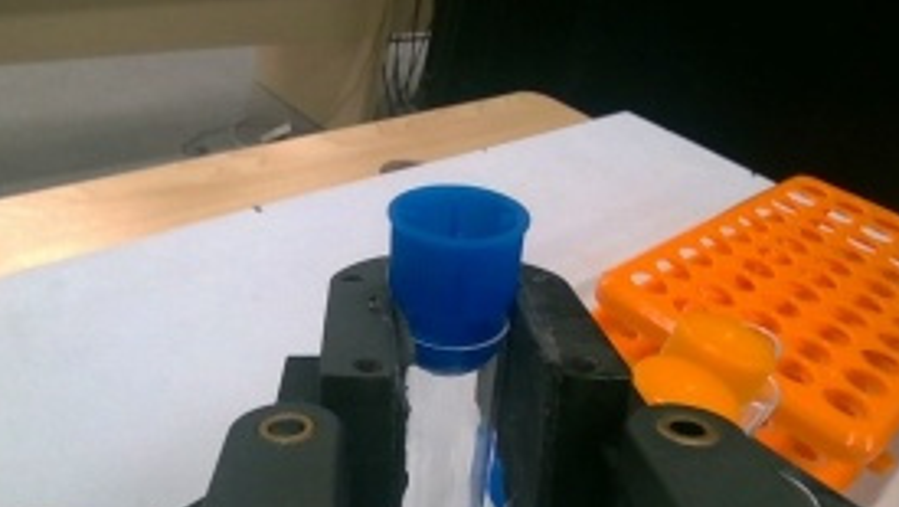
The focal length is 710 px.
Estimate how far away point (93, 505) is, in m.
0.241
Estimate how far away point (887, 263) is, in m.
0.371
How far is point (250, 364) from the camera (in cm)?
30.9
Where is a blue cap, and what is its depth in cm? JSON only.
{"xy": [472, 214], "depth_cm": 10.6}
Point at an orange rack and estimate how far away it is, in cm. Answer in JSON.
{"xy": [871, 292], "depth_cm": 34.5}
